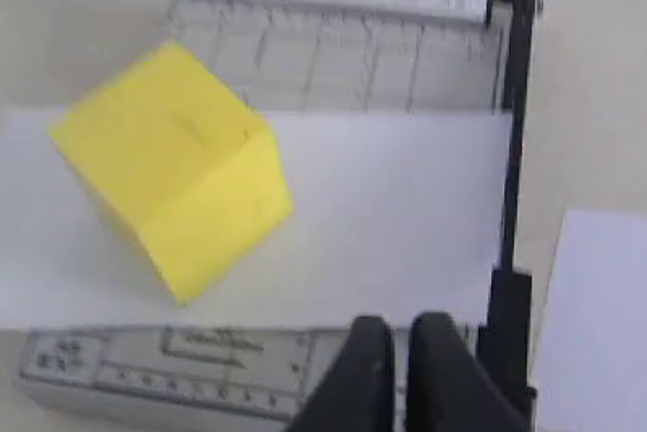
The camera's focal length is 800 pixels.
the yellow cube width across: 0.065 metres.
